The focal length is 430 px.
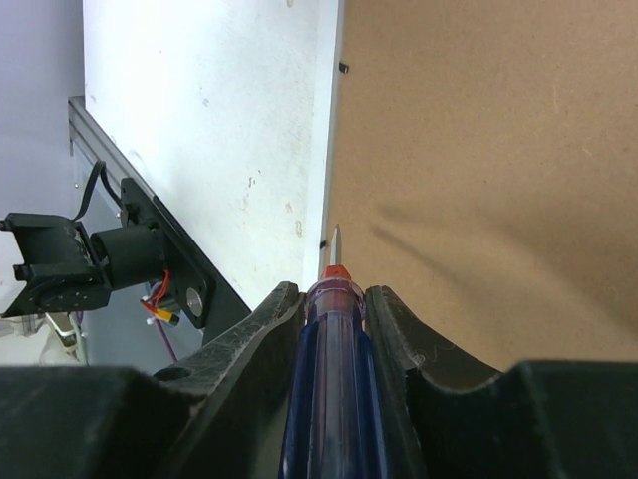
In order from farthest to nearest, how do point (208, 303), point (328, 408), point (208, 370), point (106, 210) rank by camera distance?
point (106, 210), point (208, 303), point (328, 408), point (208, 370)

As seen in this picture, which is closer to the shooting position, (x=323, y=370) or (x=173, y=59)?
(x=323, y=370)

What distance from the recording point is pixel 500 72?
0.18 metres

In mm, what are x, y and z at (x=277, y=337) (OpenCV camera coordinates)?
(-9, 22, 98)

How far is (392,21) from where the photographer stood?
21.4 cm

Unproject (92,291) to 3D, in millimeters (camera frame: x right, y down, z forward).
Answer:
(-207, 48, 406)

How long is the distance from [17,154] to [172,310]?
0.34m

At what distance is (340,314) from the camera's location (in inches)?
4.82

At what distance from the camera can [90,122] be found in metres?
0.58

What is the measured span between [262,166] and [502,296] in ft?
0.64

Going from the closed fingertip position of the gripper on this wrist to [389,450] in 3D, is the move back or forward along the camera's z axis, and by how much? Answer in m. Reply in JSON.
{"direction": "back", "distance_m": 0.067}

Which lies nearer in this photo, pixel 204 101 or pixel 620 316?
pixel 620 316

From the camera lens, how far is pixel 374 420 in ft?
0.32

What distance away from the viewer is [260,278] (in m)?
0.36

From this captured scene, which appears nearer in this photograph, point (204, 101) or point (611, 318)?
point (611, 318)

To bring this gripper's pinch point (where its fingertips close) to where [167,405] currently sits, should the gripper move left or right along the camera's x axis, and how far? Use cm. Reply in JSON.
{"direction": "left", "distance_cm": 2.0}

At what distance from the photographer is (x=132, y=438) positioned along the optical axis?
35 mm

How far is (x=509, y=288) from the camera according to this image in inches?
7.61

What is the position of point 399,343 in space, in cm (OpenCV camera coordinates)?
(1.7, 2.2, 8.9)

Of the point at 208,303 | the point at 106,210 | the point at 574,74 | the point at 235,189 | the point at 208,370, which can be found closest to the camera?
the point at 208,370

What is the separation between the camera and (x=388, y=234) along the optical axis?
9.51 inches

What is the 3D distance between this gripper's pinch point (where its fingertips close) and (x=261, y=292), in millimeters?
220

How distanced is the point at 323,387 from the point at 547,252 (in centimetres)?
12.5

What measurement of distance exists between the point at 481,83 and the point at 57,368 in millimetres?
193

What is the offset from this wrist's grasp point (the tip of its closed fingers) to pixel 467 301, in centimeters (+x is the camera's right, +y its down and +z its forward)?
(6.9, 1.3, 6.3)

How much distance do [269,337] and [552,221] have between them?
0.14 m

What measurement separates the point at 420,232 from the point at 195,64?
24.9cm
